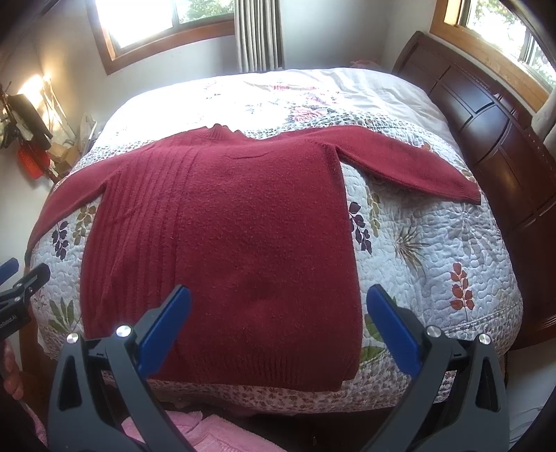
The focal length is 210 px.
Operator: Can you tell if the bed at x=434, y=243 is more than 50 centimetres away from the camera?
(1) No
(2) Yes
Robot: (1)
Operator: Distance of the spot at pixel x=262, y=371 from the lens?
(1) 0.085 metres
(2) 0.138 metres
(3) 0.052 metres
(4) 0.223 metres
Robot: (4)
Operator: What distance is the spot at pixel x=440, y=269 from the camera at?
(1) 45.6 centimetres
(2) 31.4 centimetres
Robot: (2)
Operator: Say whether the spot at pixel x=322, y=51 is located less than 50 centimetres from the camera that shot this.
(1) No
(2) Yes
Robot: (1)
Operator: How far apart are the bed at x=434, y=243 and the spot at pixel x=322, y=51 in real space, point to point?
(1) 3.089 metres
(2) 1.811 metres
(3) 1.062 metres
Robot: (2)
